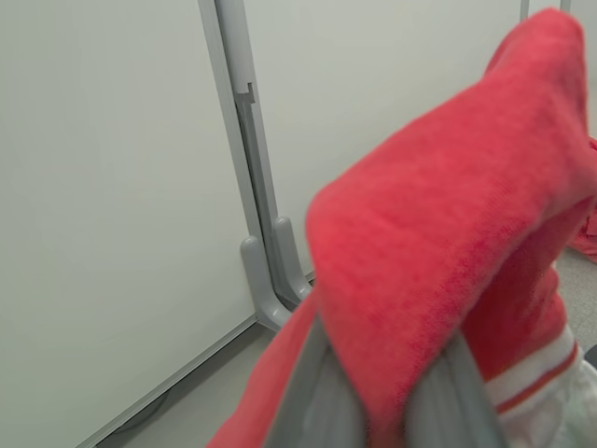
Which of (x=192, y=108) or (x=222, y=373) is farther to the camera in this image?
(x=222, y=373)

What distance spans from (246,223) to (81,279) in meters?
0.273

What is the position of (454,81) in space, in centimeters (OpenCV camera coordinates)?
(42.4, -39.1, 118.1)

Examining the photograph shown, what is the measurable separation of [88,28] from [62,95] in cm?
8.8

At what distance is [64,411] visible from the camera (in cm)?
71.7

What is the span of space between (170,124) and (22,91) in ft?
0.597

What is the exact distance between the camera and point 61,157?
622 millimetres

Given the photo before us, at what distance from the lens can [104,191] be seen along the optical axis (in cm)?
66.9

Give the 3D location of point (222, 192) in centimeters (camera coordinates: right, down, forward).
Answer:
(-12.2, -5.3, 80.3)

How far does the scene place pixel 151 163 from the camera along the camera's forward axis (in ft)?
2.311

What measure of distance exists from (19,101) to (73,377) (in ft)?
1.243

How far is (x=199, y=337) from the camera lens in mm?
853

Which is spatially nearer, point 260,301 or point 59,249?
point 59,249

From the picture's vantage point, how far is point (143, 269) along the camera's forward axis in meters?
0.741

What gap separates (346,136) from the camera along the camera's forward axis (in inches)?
38.06

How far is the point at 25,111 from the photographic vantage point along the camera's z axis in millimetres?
583

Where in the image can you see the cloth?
(451, 189)

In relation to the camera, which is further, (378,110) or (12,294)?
(378,110)
